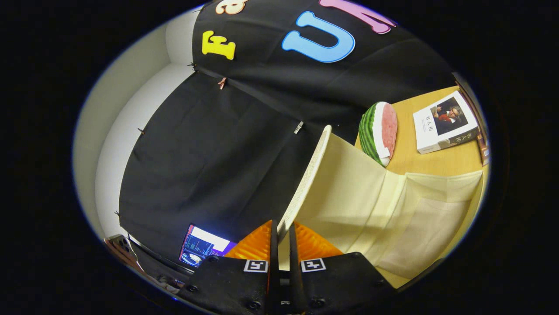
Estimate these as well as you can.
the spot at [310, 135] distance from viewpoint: 103.9cm
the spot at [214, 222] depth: 84.4cm
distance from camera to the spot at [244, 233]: 87.4cm
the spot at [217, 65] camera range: 80.5cm
